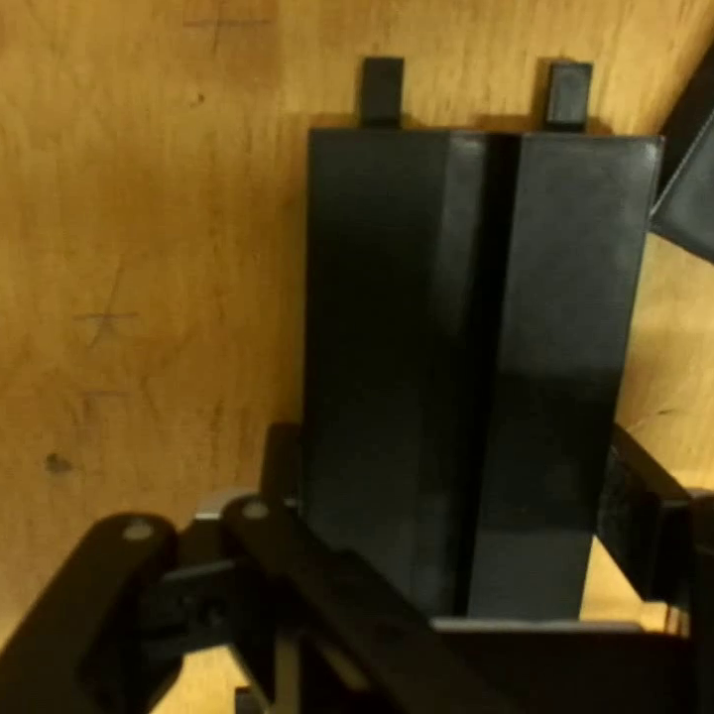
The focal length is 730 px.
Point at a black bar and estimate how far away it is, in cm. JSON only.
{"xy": [587, 175], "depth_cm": 12.4}
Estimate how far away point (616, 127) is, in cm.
14.7
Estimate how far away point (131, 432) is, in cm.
16.2
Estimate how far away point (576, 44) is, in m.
0.140
